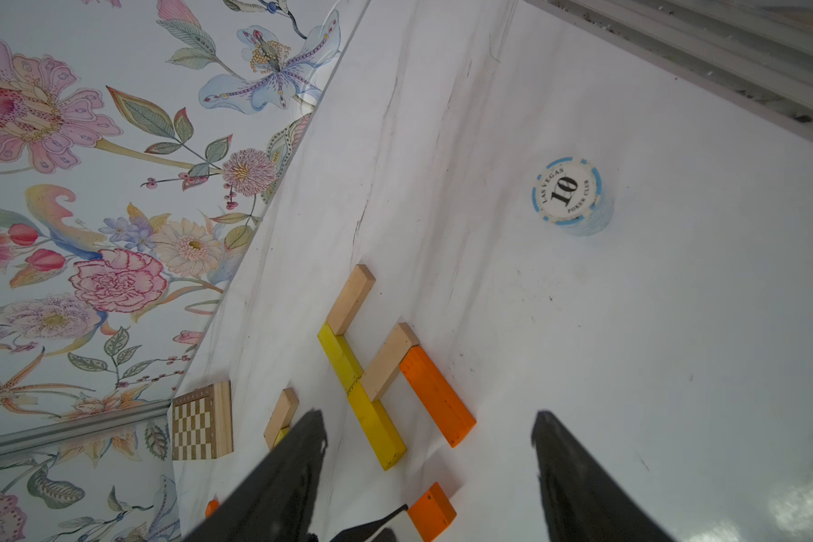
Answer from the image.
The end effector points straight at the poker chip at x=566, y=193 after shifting 8.5 centimetres right and 3.8 centimetres up.
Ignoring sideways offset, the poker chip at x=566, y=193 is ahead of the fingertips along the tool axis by 12.2 centimetres.
